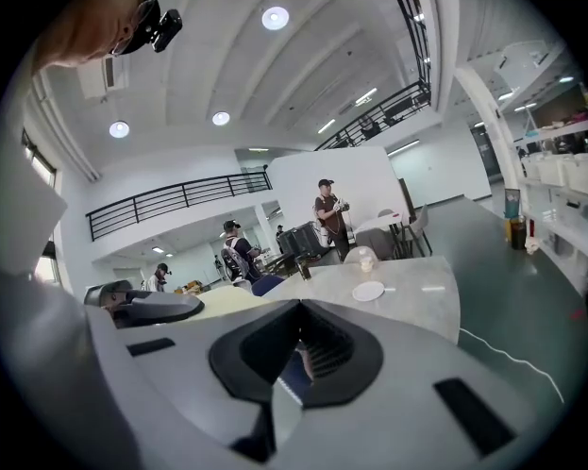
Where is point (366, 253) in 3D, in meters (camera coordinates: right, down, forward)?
(0.418, 0.108, 0.762)

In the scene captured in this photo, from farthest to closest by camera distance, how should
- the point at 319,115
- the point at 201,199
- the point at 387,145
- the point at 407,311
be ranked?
1. the point at 319,115
2. the point at 201,199
3. the point at 387,145
4. the point at 407,311

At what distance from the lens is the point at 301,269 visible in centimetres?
103.8

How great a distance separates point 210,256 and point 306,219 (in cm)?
591.5

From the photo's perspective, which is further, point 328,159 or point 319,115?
point 319,115

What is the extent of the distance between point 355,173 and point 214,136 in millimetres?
5086

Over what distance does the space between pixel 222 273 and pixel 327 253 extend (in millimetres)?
6130

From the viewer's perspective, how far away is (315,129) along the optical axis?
668.7cm

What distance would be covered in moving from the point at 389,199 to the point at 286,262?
251.8 centimetres

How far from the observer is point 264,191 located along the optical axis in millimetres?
5012

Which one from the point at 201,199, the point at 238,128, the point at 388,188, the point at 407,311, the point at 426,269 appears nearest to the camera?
the point at 407,311

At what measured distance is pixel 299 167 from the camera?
3.97 metres

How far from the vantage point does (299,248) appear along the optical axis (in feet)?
13.79

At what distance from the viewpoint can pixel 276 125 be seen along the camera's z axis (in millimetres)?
5630

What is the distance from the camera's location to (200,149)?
4016 mm

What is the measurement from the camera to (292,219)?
15.839 feet

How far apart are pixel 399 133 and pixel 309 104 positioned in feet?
13.54

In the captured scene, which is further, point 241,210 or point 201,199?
point 241,210

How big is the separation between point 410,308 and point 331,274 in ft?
2.02

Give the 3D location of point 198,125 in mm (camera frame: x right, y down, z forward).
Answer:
(-3566, -4030, 3909)

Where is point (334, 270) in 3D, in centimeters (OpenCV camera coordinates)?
(30.3, 26.6, 102.6)

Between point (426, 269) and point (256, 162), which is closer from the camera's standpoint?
point (426, 269)

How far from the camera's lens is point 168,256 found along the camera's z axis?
229.47 inches
